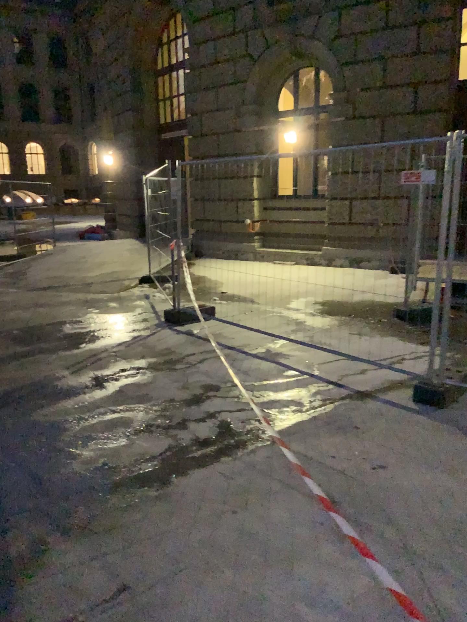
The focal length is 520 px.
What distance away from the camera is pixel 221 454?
10.3 feet

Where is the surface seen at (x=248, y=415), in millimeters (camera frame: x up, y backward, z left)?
(-792, -3678, -111)

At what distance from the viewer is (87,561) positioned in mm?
2195

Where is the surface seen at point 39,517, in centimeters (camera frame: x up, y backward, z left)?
(-103, -249, 93)

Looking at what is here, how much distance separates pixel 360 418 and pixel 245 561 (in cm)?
168

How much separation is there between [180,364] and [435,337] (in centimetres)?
218

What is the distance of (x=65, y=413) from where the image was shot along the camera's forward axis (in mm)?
3715

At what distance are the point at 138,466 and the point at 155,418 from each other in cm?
67

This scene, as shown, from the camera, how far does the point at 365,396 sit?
398cm

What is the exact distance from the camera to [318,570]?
2.14 meters

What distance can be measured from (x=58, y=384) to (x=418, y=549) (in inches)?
120

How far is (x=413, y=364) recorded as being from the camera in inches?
164

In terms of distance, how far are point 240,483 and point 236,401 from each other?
117 centimetres

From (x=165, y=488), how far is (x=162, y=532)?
1.23 feet

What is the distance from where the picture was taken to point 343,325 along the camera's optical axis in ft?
15.5

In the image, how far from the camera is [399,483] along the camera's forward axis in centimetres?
279

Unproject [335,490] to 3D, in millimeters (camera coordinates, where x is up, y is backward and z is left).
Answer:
(-982, -2721, -543)

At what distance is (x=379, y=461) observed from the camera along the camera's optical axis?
302 cm
